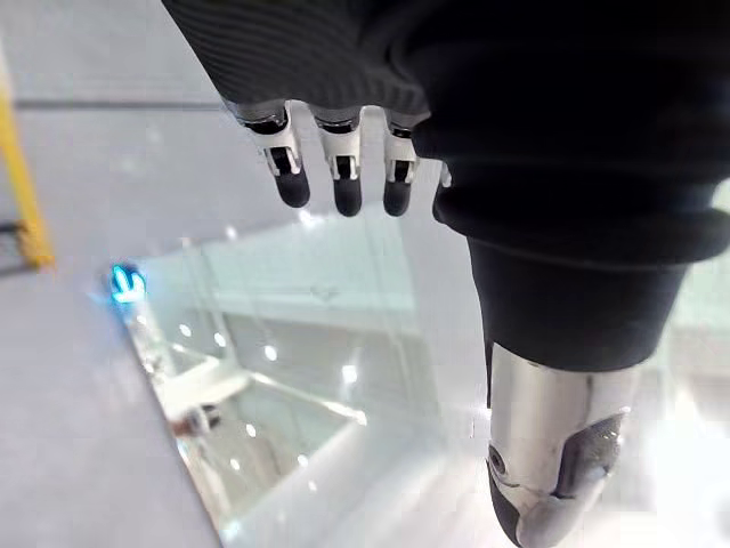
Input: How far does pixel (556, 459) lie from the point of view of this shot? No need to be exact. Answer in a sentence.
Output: Pixel (556, 459) sits 84 millimetres from the camera.
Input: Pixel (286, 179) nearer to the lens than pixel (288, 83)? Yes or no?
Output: No
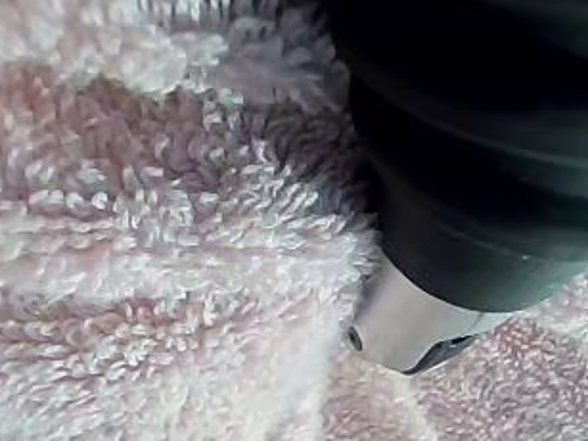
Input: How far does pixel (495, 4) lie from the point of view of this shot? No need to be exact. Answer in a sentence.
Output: Pixel (495, 4) sits 58 millimetres from the camera.
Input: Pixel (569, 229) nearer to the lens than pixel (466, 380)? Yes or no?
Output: Yes
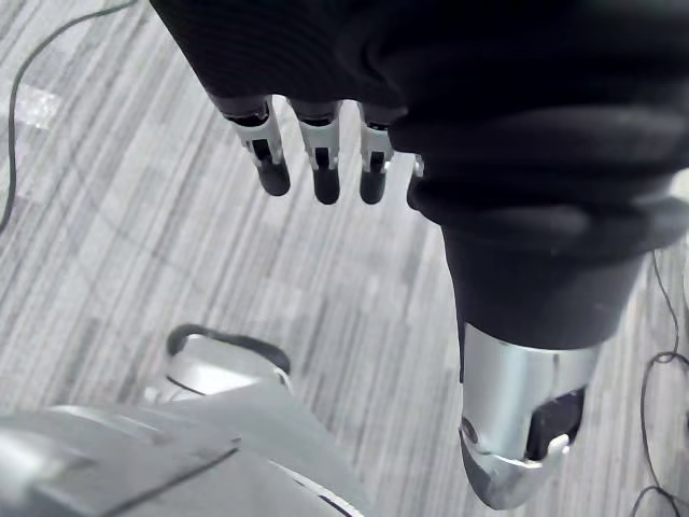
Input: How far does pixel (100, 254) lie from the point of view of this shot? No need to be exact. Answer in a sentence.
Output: Pixel (100, 254) sits 532 millimetres from the camera.
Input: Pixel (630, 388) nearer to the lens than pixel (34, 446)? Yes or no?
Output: No
